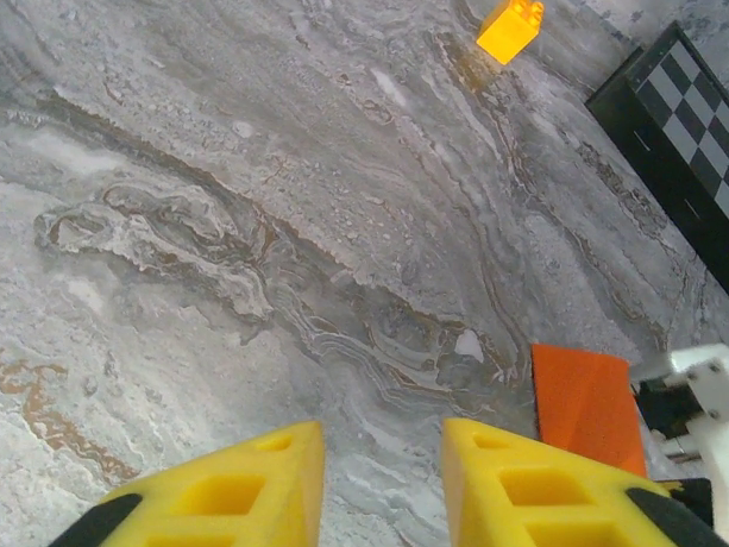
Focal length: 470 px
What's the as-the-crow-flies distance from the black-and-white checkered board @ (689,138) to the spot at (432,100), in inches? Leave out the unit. 10.6
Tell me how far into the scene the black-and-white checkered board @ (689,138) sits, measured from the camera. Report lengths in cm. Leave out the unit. 42.2
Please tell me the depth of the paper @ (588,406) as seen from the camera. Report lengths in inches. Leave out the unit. 12.2
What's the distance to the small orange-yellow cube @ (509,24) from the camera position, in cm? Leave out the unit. 35.7
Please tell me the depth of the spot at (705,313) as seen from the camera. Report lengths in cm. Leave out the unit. 41.9
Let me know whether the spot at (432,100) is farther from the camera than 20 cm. Yes.
